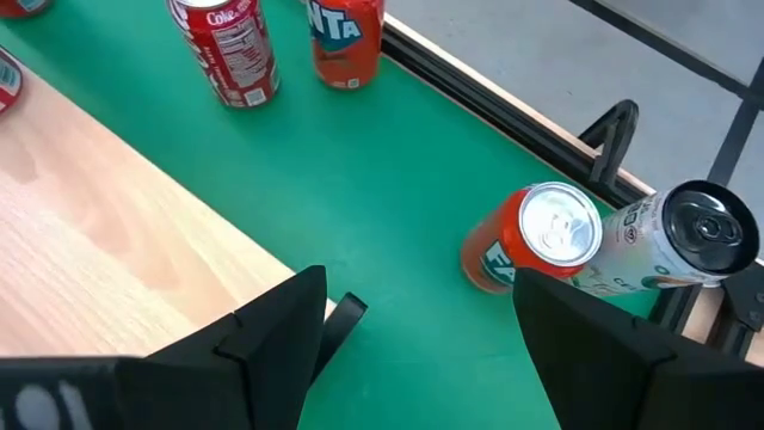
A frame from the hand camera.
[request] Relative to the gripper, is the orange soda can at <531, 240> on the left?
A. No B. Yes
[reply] A.
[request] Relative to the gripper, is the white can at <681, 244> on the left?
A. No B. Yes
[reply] A.
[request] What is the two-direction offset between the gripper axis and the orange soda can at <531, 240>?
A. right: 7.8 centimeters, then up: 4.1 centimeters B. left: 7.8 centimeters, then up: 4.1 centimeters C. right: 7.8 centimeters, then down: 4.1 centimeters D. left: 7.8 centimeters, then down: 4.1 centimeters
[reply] C.
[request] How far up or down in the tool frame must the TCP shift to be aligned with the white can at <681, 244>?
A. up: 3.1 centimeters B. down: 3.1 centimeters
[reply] B.
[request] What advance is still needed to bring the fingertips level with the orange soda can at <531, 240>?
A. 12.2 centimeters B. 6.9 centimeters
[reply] A.
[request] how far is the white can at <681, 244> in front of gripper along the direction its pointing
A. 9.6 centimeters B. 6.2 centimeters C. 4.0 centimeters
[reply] A.
